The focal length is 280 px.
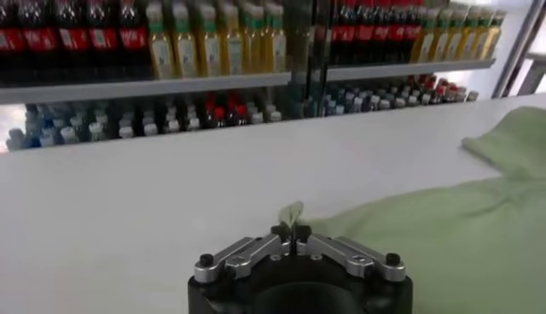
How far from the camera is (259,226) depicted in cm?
25.9

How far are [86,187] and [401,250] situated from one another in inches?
12.55

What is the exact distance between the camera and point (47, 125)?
0.889m

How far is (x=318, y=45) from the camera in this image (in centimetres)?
84.4

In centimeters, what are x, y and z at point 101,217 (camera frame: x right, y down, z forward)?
(-16.0, 5.2, 26.1)

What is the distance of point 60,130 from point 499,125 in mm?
1112

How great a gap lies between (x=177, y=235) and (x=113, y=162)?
15.4 centimetres

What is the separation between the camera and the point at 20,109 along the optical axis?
1154mm

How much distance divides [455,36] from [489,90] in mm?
1188

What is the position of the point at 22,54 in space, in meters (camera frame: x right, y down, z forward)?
(-0.634, -0.271, 0.707)

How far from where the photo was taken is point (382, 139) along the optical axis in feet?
1.361

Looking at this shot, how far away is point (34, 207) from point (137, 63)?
0.655m

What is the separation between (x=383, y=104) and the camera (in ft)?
3.774

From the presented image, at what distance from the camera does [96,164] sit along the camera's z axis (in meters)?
0.333

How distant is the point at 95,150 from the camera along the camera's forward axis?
35.7 centimetres

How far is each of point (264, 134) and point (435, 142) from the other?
25.3 cm

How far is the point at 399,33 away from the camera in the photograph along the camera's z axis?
103.0 cm

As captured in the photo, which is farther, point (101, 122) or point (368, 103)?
point (368, 103)

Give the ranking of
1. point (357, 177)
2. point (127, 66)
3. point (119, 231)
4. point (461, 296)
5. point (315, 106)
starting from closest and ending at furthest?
point (461, 296), point (119, 231), point (357, 177), point (127, 66), point (315, 106)

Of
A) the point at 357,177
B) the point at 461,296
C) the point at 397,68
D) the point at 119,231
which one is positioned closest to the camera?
the point at 461,296

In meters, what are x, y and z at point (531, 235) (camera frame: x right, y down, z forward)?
(0.241, 0.069, 0.260)

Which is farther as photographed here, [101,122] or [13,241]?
[101,122]

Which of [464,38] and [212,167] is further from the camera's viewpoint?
[464,38]
